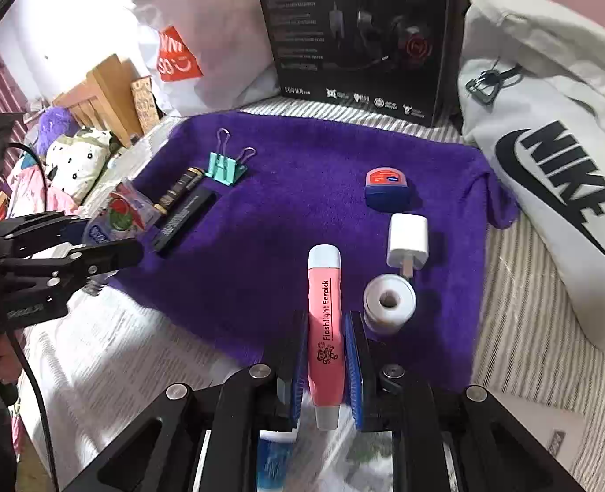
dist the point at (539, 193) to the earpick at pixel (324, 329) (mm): 193
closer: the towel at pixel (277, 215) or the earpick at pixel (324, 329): earpick
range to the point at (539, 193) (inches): 5.8
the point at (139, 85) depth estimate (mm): 597
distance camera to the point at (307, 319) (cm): 11.7
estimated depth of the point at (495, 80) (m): 0.163
